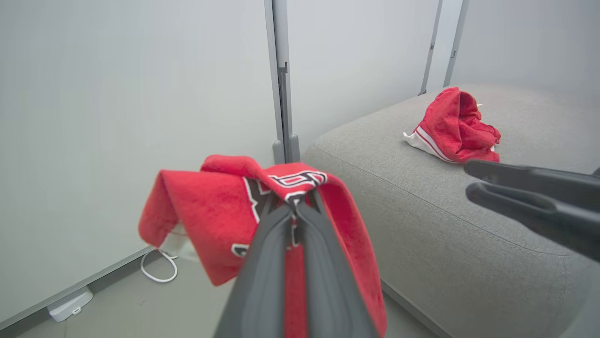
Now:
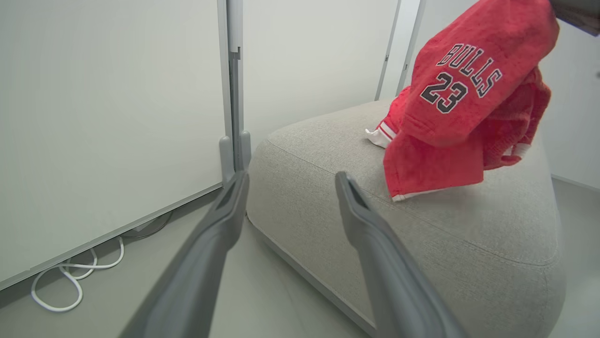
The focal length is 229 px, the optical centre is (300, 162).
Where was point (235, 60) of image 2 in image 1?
[283, 74]
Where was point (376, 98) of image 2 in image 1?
[422, 89]
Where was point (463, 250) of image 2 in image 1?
[488, 241]
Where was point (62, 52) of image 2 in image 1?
[158, 88]
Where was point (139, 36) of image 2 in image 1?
[210, 67]
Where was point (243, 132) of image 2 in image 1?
[292, 135]
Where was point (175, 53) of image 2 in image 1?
[236, 76]
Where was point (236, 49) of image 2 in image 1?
[283, 65]
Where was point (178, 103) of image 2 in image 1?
[240, 117]
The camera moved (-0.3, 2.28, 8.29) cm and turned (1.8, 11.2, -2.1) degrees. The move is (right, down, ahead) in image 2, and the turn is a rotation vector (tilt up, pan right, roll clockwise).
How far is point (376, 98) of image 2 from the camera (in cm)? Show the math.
In image 1: (422, 89)
Lens distortion: small
Corrected for the turn = (422, 89) rotated by (-1.8, -11.2, 2.1) degrees = (371, 106)
Shift in y = 106 − 98 = 8 px, too small to triangulate
Depth by eye ≈ 149.0 cm
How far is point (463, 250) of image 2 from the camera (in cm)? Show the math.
In image 1: (488, 241)
Lens distortion: small
Corrected for the turn = (488, 241) rotated by (-1.8, -11.2, 2.1) degrees = (422, 244)
Shift in x = 422 − 463 = -41 px
Pixels from centre = 422 − 300 = 122 px
Depth = (focal length × move right − pixels from centre × move ahead) ÷ shift = (229 × (-0.3) − 122 × 8.29) ÷ (-41) = (-68.7 − 1011.38) ÷ (-41) = -1080.08 ÷ (-41) = 26.3 cm
